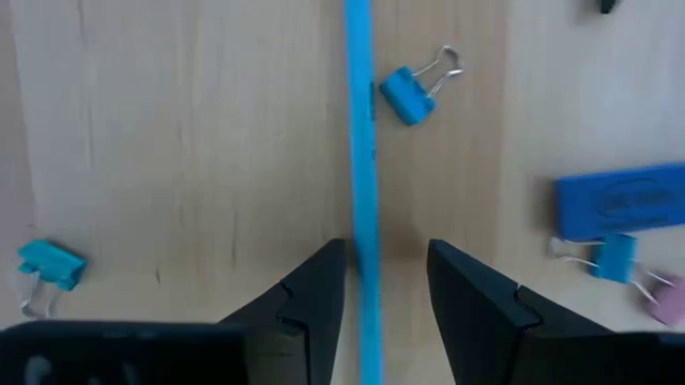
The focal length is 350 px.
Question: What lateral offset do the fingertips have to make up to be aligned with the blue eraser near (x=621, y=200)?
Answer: 7.4 centimeters right

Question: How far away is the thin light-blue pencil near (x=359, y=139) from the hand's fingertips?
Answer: 3.7 centimeters

